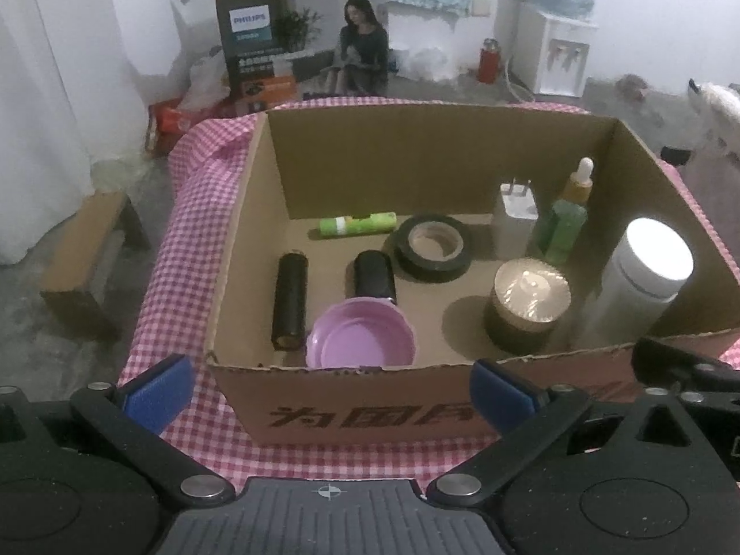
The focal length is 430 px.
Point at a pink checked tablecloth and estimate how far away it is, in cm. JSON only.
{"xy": [192, 202], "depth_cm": 37.7}
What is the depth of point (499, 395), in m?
0.101
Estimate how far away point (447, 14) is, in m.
1.455
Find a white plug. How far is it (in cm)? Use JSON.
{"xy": [518, 207], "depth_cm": 29.8}
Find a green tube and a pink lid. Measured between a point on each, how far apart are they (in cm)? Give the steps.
Green tube: pixel (359, 223), depth ≈ 33.9 cm
Pink lid: pixel (359, 334), depth ≈ 26.5 cm
Offset in the image plane ≈ 7.5 cm
Depth offset = 33.9 − 26.5 = 7.4 cm
Distance = √(offset in the image plane² + depth offset²) = √(7.5² + 7.4²) = 10.5 cm
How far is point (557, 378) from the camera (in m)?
0.174
